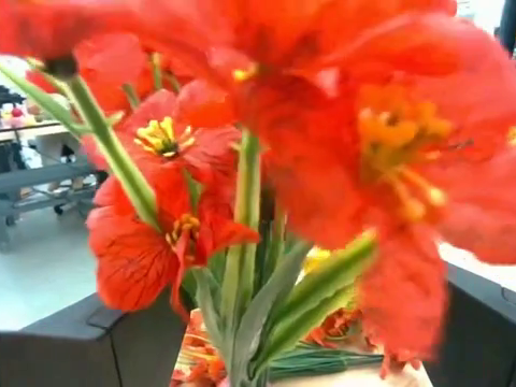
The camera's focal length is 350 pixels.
Operator: vertical offset of the green stem at (124, 168) from the tool axis in the end effector's frame? Measure in mm. Return JSON. Positive means up.
Robot: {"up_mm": 35}
Operator: Give the horizontal offset in the image from the fingertips to the green stem at (124, 168). Measure in mm. Return JSON. Positive means right.
Robot: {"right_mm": -40}
